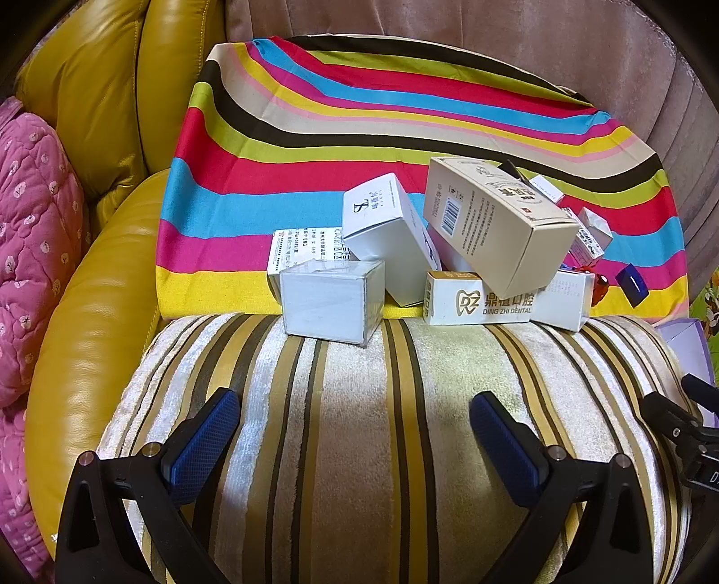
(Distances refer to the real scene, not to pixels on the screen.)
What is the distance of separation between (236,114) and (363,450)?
40.9 cm

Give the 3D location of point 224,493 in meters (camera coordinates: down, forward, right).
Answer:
(0.065, 0.074, -0.046)

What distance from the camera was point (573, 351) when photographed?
0.127m

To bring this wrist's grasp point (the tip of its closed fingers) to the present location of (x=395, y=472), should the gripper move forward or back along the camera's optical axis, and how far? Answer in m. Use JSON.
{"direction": "back", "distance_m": 0.049}

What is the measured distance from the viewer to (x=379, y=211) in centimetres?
13.7

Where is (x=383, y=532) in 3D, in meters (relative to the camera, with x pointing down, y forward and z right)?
(0.070, 0.065, 0.009)

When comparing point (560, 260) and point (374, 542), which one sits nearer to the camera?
point (374, 542)

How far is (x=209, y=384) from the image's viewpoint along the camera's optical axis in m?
0.114

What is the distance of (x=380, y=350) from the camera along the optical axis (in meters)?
0.130

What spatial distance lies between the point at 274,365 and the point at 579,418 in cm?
14.5

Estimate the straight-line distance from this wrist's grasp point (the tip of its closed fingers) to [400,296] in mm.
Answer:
77

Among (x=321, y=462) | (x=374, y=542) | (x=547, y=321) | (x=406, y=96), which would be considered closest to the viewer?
(x=374, y=542)

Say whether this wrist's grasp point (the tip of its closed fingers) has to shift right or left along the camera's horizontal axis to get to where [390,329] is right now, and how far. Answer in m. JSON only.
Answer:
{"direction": "right", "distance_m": 0.020}

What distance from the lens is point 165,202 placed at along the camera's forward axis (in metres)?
0.208

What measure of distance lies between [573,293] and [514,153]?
360 millimetres

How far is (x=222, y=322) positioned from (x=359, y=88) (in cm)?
56.7

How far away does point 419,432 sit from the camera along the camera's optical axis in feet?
0.307

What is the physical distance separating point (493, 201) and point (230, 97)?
0.371 m

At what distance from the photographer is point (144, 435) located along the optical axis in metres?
0.093

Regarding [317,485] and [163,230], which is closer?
[317,485]

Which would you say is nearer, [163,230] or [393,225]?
[393,225]

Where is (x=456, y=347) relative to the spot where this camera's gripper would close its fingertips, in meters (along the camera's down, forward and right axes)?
(-0.015, 0.004, 0.052)

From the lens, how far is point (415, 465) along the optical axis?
83 mm

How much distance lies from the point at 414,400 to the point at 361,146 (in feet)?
1.115

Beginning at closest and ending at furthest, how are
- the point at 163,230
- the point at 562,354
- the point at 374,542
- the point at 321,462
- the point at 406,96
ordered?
1. the point at 374,542
2. the point at 321,462
3. the point at 562,354
4. the point at 163,230
5. the point at 406,96

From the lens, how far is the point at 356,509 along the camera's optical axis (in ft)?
0.235

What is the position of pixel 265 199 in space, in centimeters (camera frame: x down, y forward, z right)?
(-11.6, 26.6, -9.5)
